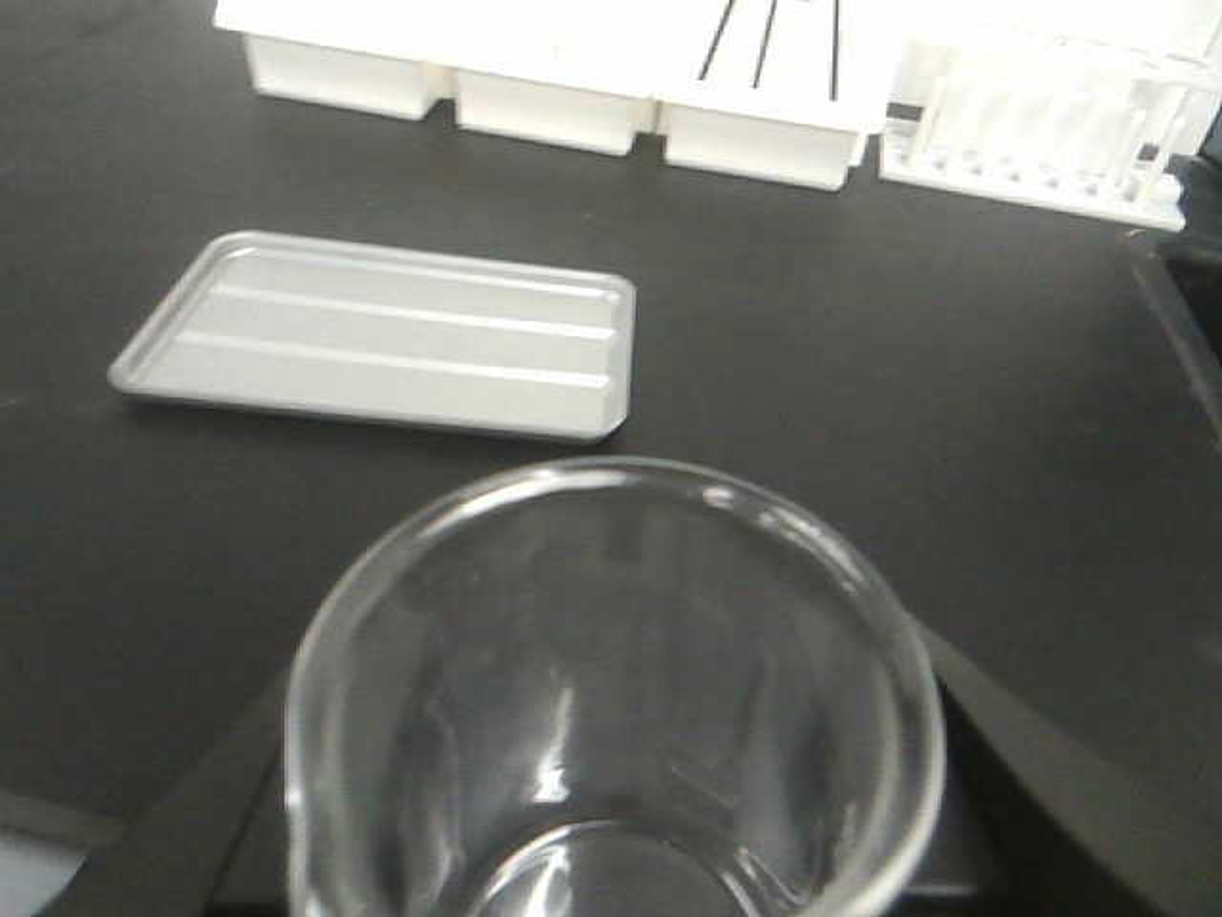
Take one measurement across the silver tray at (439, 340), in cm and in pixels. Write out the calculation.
Physical size ≈ 23.7 cm
Edge pixels: (153, 309), (631, 361)
Size in the image = √((631 - 153)² + (361 - 309)²) = 481 px
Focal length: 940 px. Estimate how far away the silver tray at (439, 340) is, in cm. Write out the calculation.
Distance = focal length · physical size / size in the image = 940 · 23.7 / 481 = 46.3 cm
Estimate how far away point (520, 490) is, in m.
0.112
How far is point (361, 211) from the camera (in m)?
0.592
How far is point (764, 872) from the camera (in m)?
0.112
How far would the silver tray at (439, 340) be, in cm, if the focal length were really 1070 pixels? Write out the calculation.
Distance = focal length · physical size / size in the image = 1070 · 23.7 / 481 = 52.7 cm
